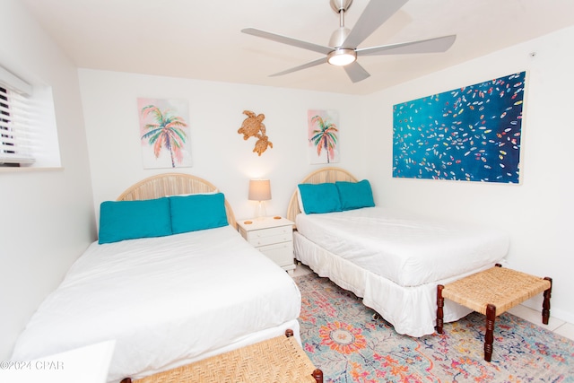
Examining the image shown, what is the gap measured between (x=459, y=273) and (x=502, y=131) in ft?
4.50

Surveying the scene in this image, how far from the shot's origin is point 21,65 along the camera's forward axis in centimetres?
149

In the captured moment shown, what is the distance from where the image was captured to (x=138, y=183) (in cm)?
281

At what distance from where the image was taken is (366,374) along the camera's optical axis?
64.6 inches

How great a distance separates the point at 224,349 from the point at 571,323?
267cm

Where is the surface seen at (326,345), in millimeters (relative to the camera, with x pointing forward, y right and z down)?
(1907, 291, 1125)

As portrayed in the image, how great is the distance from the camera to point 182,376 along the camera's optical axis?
1.25 meters

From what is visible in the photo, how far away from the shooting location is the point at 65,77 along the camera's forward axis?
86.2 inches

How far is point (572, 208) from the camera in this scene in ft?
6.73

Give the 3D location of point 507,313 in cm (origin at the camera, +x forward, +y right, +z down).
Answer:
(221, 186, 103)

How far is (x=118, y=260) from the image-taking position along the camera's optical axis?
1.92 meters

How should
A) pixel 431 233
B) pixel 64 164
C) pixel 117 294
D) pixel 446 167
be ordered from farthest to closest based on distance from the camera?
pixel 446 167 → pixel 431 233 → pixel 64 164 → pixel 117 294

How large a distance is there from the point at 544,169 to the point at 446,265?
3.94ft

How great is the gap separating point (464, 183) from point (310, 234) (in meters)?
1.73

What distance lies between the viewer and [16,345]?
3.69 feet

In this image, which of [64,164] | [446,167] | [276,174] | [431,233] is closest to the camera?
[64,164]

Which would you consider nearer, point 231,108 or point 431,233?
point 431,233

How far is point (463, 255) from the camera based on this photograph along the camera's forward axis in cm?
208

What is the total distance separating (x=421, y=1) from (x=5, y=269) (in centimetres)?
264

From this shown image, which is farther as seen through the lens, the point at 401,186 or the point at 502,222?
the point at 401,186

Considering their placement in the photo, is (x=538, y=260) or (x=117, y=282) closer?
(x=117, y=282)

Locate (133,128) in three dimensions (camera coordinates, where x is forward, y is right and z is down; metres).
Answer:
(2.79, -1.64, -0.67)

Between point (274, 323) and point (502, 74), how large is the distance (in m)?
2.89
